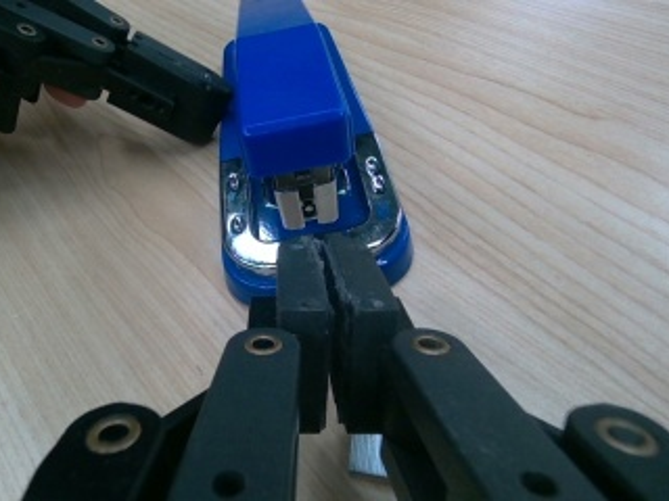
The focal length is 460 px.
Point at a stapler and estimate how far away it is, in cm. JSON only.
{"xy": [308, 184], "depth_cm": 9.7}
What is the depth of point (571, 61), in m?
0.180
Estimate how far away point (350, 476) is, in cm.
11.0
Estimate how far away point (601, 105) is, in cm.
16.5
